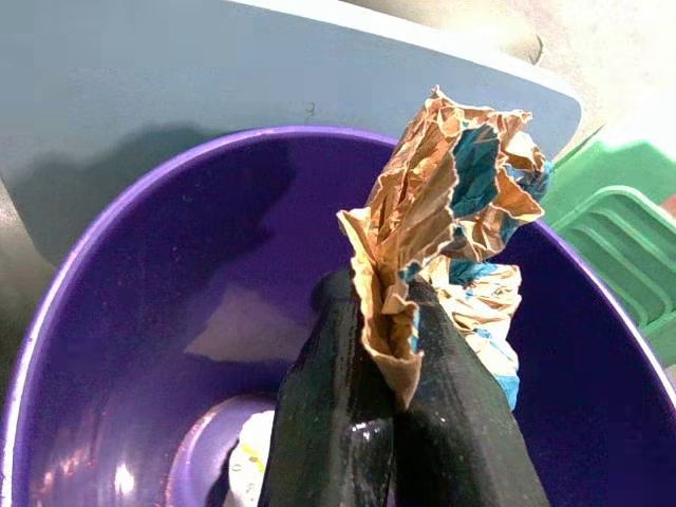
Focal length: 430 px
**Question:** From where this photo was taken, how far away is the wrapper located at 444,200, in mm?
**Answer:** Around 80 millimeters

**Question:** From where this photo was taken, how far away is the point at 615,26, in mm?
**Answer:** Around 772 millimeters

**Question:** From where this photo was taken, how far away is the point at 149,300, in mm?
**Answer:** Around 213 millimeters

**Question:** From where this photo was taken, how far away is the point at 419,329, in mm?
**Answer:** Around 71 millimeters

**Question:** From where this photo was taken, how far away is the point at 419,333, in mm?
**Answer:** Around 70 millimeters

